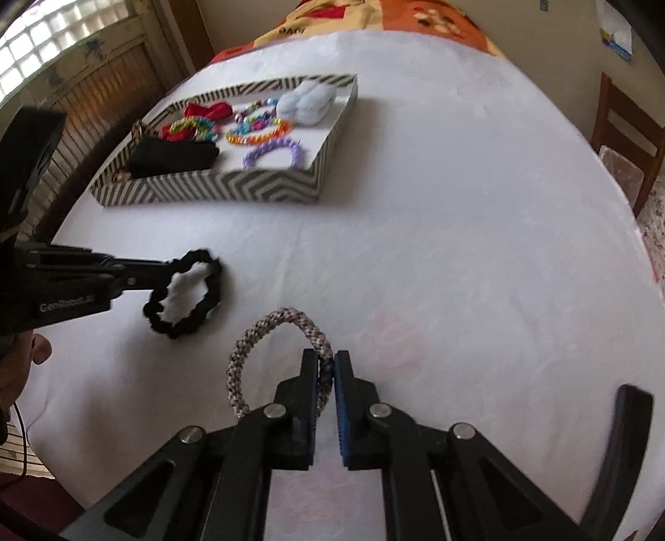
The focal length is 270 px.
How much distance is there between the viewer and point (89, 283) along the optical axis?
99 mm

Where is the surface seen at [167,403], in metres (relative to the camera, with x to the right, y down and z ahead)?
(-0.109, 0.087, 0.139)

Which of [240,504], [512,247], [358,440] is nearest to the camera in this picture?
[240,504]

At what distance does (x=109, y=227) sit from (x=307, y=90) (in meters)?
0.288

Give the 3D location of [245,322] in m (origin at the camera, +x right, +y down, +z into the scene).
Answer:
(-0.056, 0.033, 0.166)

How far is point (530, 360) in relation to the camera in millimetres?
133

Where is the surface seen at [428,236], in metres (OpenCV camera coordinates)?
(0.069, -0.025, 0.187)

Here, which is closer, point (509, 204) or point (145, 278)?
point (145, 278)

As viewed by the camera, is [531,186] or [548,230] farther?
[531,186]

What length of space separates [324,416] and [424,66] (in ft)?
1.580

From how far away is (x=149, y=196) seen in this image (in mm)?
237

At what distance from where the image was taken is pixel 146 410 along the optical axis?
0.447ft

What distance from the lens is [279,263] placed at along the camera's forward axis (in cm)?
18.6

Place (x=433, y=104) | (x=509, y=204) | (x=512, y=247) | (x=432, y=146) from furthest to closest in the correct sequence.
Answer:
(x=433, y=104)
(x=432, y=146)
(x=509, y=204)
(x=512, y=247)

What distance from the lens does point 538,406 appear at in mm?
117

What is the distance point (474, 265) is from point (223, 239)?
0.623ft

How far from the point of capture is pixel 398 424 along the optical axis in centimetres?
6.8

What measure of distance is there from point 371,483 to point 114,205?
1.316ft

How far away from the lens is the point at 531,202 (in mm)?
199

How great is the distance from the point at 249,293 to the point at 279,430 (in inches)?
4.66

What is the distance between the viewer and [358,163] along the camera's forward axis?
23.6 cm

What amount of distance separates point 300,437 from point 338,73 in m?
0.452

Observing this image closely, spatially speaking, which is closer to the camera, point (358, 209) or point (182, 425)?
point (182, 425)
